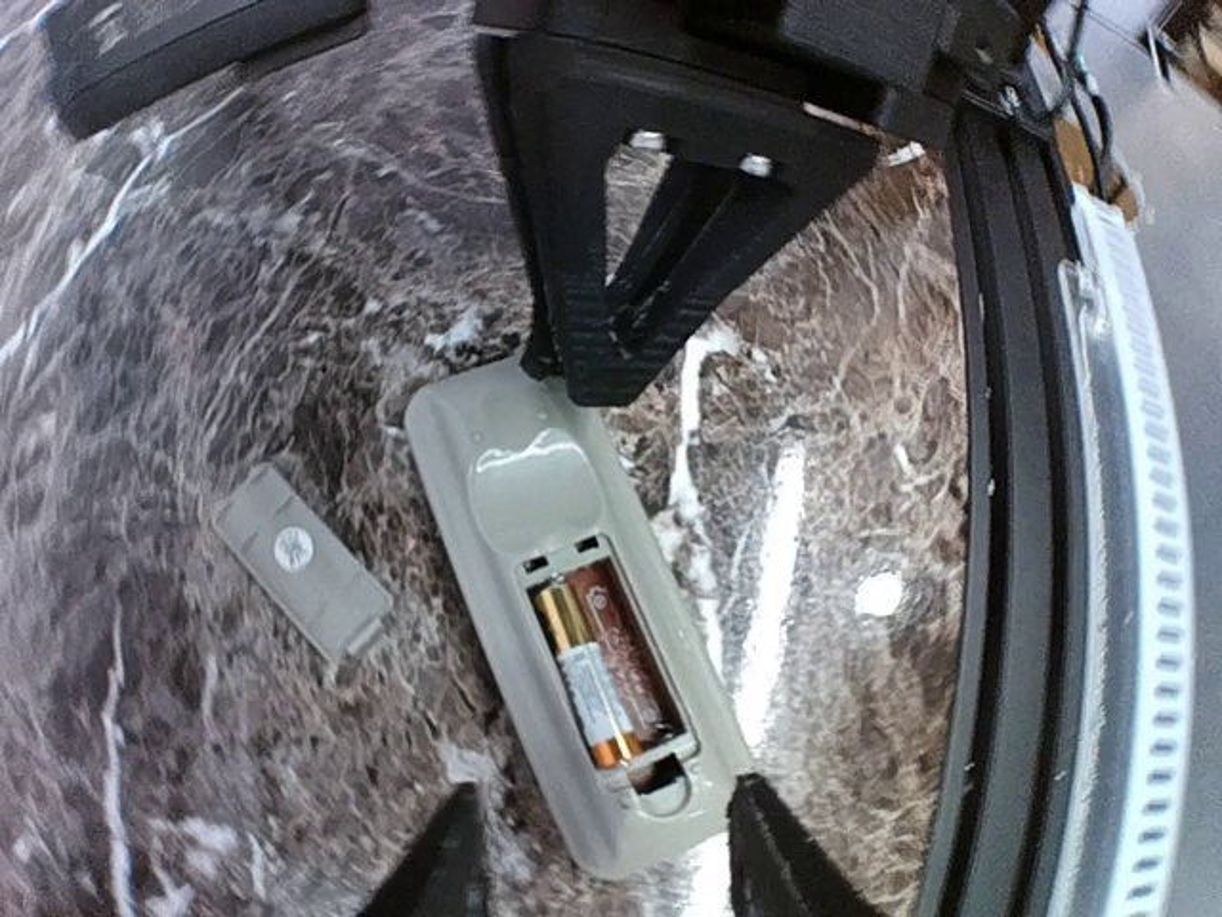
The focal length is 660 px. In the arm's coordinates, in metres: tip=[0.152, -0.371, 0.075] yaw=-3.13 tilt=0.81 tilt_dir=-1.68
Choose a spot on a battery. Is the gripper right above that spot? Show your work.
Battery: pixel (600, 711)
Where the gripper would land: (584, 782)
Error right in the picture ≈ 0.003 m
Error up in the picture ≈ 0.016 m
Picture right, in the arm's axes = (cos(yaw), sin(yaw)) = (cos(-3.13), sin(-3.13)) = (-1.000, -0.012)
Picture up, in the arm's axes = (-sin(yaw), cos(yaw)) = (0.012, -1.000)
Move = error right · picture right + error up · picture up = 0.003 · (-1.000, -0.012) + 0.016 · (0.012, -1.000) = (-0.003, -0.016) m
New position = tip + move = (0.152, -0.371) + (-0.003, -0.016) = (0.149, -0.387) m
Distance to move = √((-0.003)² + (-0.016)²) = 0.016 m
Lined up (within 0.02 m)? 0.016 < 0.02, so yes
